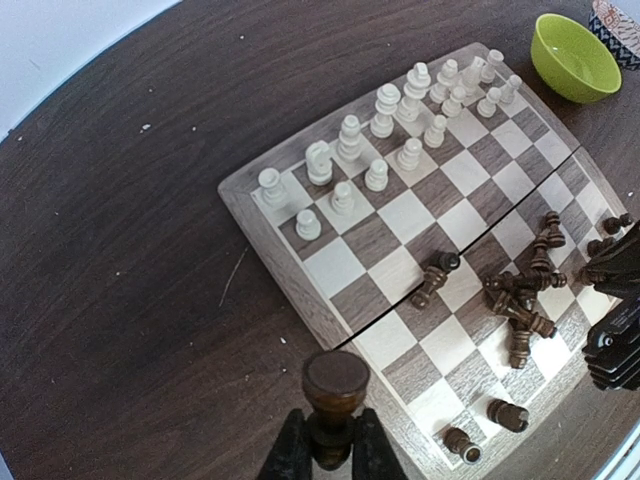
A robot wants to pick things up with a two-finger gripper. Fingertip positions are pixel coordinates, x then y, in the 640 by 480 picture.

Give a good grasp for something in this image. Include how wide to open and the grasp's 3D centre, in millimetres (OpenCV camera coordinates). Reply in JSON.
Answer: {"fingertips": [[407, 268], [453, 298]], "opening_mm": 37, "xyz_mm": [65, 22, 211]}

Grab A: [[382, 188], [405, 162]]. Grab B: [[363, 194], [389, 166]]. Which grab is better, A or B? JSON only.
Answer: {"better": "B", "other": "blocked"}

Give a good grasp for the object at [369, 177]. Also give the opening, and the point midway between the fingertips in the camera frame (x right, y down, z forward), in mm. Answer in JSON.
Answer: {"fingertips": [[362, 165], [391, 194]], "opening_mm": 29, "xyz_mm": [33, -48, 228]}

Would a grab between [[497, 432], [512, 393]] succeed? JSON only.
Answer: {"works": true}

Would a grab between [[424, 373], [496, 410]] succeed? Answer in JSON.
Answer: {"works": false, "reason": "finger_hits_object"}

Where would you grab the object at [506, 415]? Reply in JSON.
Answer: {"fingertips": [[466, 398], [531, 426]]}

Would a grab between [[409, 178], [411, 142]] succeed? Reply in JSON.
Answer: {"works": true}

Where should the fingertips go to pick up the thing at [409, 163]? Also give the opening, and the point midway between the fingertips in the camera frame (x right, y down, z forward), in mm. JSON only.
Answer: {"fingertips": [[395, 141], [420, 178]], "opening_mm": 33, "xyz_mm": [56, -64, 231]}

